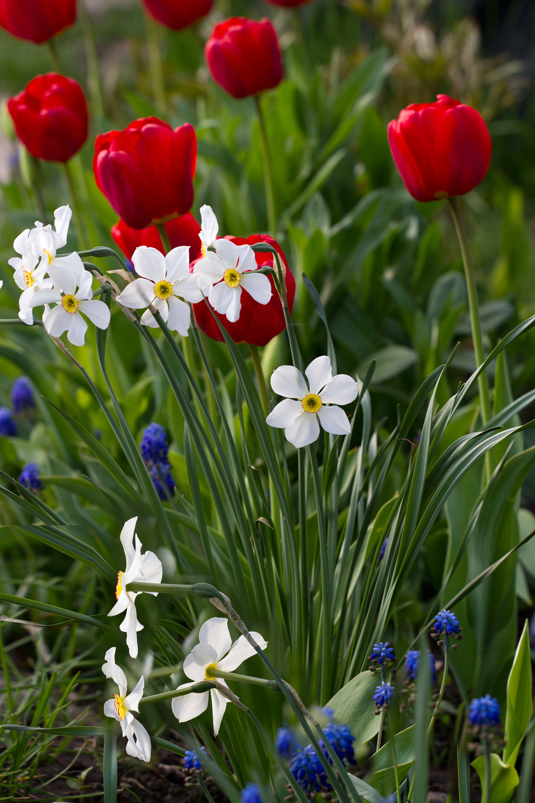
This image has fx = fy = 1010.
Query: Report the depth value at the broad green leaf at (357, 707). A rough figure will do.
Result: Roughly 55 cm
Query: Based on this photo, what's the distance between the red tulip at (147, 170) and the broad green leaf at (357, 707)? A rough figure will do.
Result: Roughly 33 cm
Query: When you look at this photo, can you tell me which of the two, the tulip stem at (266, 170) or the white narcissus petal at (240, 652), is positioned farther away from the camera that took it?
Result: The tulip stem
